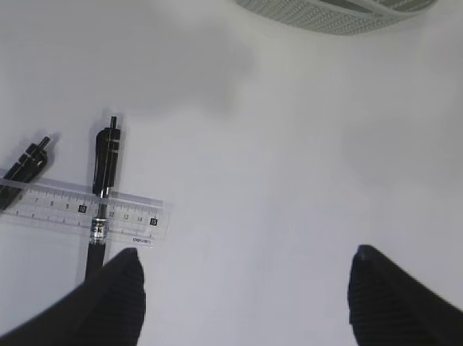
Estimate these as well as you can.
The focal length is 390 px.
> fingertips to the ruler seen at (x=49, y=204), forward component along the gripper's axis only?
[A] 3 inches
[B] 25 inches
[C] 12 inches
[D] 6 inches
D
> If I wanted my jaws lined up with the ruler seen at (x=49, y=204), how far would I slide sideways?
[A] 5 inches to the left
[B] 5 inches to the right
A
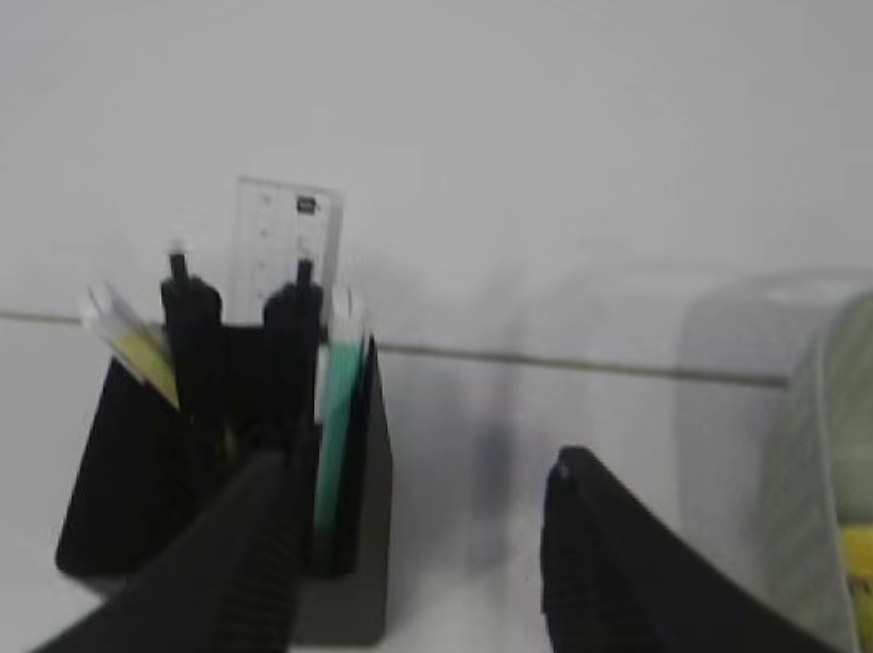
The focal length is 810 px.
> fingertips to the pen holder seen at (x=132, y=499), forward component along the gripper's axis only?
[A] 2 inches
[B] 4 inches
B
> If I wanted my jaws lined up with the pen holder seen at (x=132, y=499), how far would I slide sideways?
[A] 3 inches to the right
[B] 3 inches to the left
B
